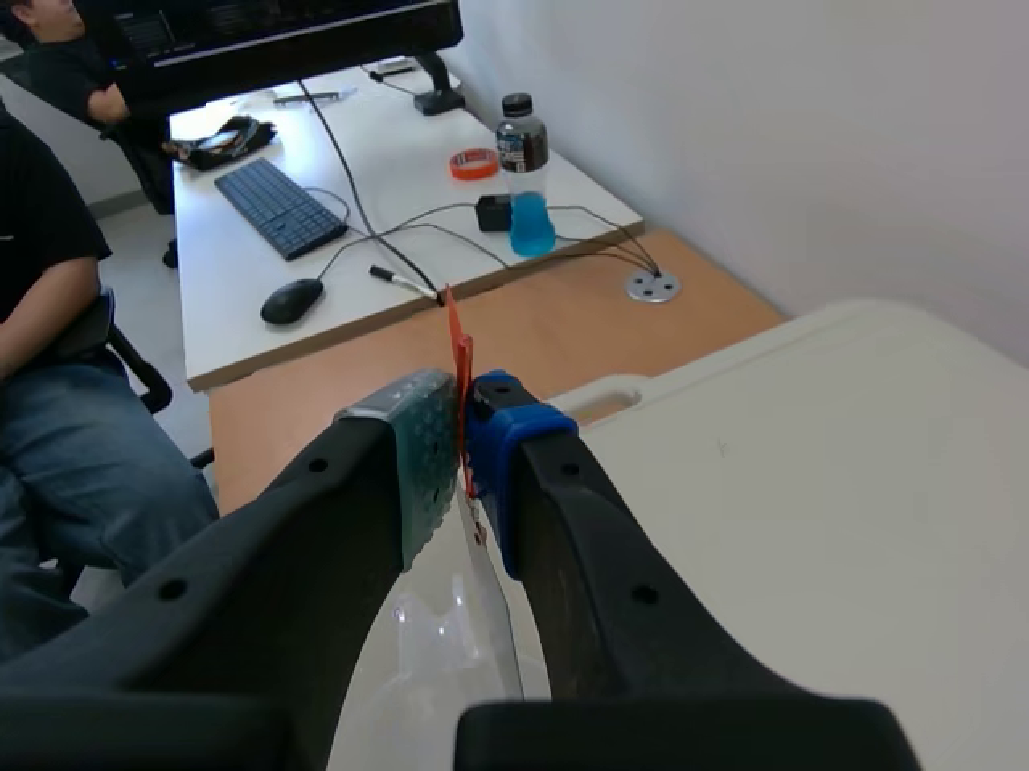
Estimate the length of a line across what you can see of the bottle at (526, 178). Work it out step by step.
True span ≈ 22.9 cm
Opposite edges: (518, 93), (534, 256)
Span in the image = sqrt((534 - 518)^2 + (256 - 93)^2) = 164 px
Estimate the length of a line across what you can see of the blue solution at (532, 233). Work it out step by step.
True span ≈ 9.0 cm
Opposite edges: (532, 193), (532, 256)
Span in the image = 256 - 193 = 63 px
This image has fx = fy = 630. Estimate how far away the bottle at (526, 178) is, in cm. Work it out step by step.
Distance from the camera = focal length * true span / span in the image = 630 * 22.9 / 164 = 88.0 cm
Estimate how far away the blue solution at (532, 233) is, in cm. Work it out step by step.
Distance from the camera = focal length * true span / span in the image = 630 * 9.0 / 63 = 90.0 cm
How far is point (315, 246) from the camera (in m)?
1.02
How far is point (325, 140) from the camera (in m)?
1.34
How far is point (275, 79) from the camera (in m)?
1.11
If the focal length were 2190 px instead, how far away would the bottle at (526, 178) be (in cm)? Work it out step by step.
Distance from the camera = focal length * true span / span in the image = 2190 * 22.9 / 164 = 305.8 cm
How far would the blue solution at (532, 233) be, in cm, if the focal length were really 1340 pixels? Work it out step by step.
Distance from the camera = focal length * true span / span in the image = 1340 * 9.0 / 63 = 191.4 cm
